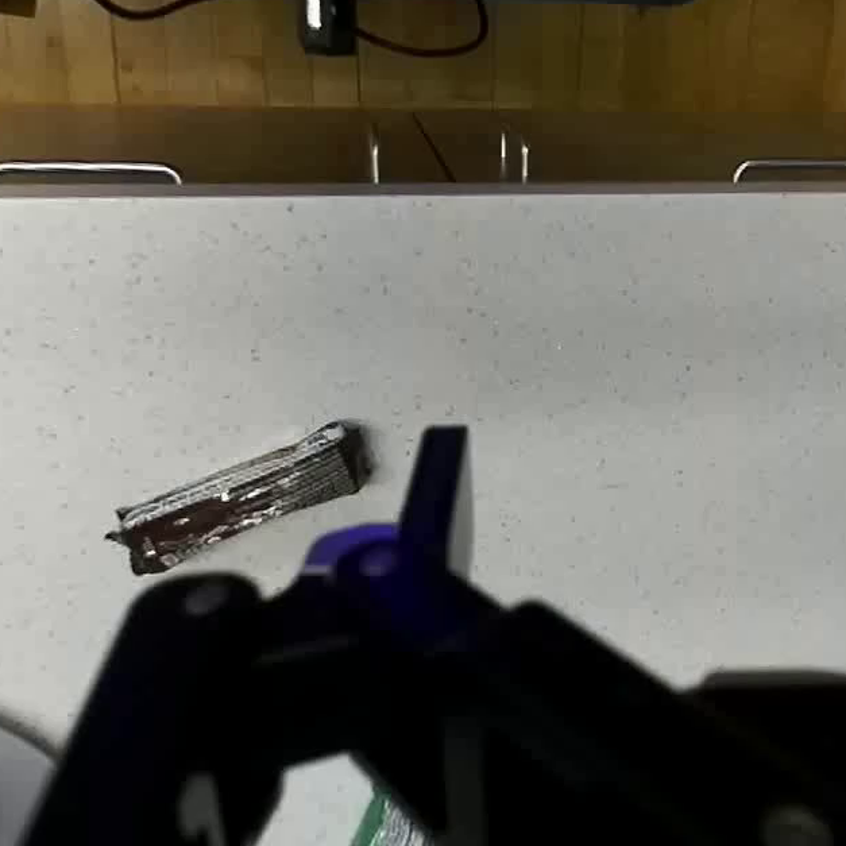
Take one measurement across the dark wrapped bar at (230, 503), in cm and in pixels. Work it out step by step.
Real span ≈ 12.5 cm
Edges: (124, 547), (369, 446)
Span in pixels = sqrt((369 - 124)^2 + (547 - 446)^2) = 265 px
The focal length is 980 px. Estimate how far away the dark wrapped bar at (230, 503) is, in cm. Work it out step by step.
Distance from the camera = focal length * real span / span in pixels = 980 * 12.5 / 265 = 46.2 cm
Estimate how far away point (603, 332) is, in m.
0.511
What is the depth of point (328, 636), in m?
0.107
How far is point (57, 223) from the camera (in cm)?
44.0
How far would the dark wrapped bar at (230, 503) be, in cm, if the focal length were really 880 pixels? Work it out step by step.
Distance from the camera = focal length * real span / span in pixels = 880 * 12.5 / 265 = 41.5 cm
